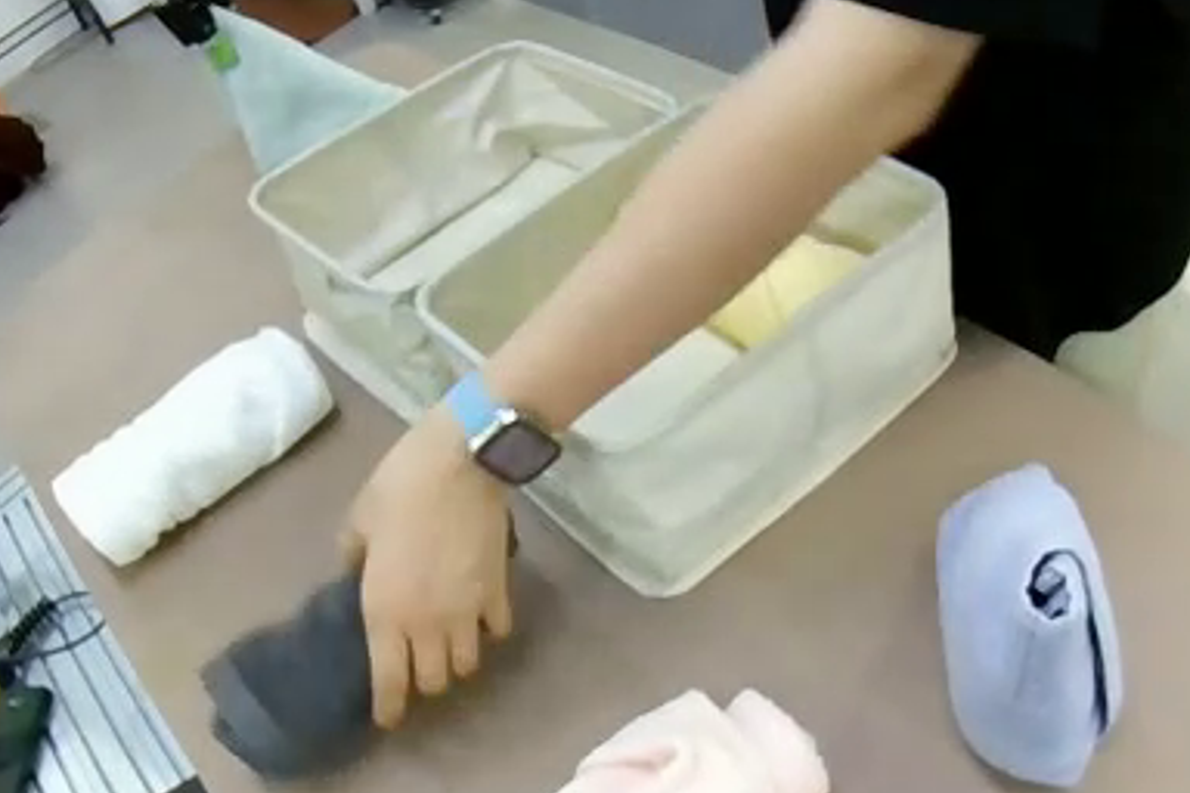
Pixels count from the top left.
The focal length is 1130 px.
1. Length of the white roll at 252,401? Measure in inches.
About 8.3 inches, I think.
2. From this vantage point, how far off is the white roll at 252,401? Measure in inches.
Close to 31.1 inches.
